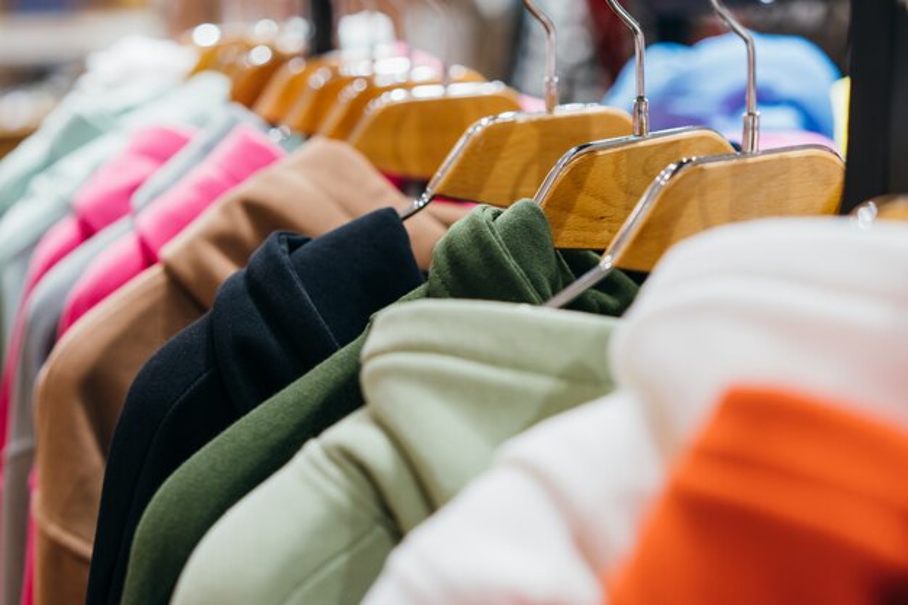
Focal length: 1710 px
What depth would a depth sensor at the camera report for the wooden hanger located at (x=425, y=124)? Measured from the camera, the wooden hanger located at (x=425, y=124) is 1.56 metres away.
